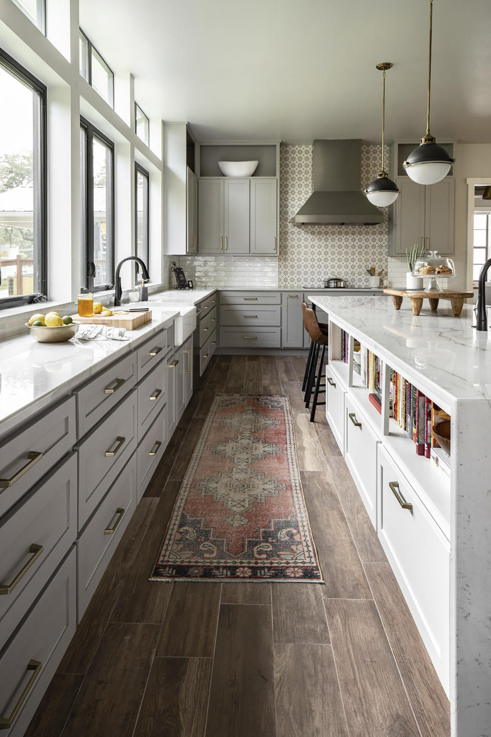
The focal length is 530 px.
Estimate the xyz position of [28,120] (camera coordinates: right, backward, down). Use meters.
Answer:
(-1.25, -3.08, -1.43)

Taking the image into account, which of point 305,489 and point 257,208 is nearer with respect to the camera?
point 305,489

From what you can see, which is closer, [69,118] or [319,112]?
[69,118]

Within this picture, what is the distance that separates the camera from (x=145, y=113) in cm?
598

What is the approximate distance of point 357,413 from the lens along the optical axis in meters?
2.60

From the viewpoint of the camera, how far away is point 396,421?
7.32ft

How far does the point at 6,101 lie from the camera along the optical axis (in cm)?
278

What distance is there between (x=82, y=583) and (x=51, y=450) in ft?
1.73

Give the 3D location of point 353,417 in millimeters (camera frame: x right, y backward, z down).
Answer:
(542, -2686, 249)

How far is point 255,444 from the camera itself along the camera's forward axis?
11.7 ft

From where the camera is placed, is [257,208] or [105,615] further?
[257,208]

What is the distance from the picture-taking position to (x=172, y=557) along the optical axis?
2.13 m

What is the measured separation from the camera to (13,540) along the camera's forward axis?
1129 millimetres

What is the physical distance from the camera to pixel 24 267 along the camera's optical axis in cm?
305

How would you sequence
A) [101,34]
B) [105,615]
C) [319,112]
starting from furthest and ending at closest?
[319,112] → [101,34] → [105,615]

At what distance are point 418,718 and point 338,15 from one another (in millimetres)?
4077

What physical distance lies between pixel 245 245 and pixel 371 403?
196 inches

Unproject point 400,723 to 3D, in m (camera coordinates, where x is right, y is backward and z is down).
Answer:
(0.39, -1.33, 0.89)

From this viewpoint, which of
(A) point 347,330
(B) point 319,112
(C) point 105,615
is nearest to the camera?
(C) point 105,615

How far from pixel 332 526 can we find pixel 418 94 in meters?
4.63

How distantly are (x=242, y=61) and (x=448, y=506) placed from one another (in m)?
4.29

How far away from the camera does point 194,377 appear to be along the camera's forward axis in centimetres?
489

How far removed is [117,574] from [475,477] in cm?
140
